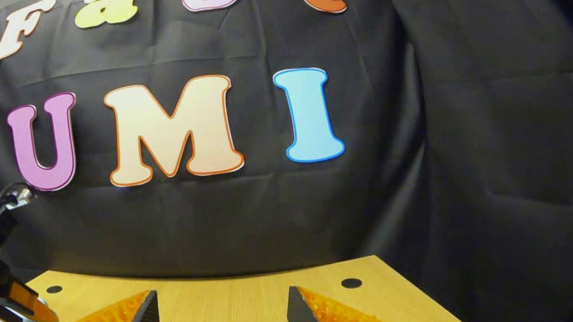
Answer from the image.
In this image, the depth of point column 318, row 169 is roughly 736 millimeters.
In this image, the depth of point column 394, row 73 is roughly 844 millimeters.
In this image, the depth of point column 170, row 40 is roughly 690 millimeters.
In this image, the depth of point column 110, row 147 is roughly 598 millimeters.
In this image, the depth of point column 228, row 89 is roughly 705 millimeters.
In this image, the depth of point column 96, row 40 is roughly 617 millimeters.
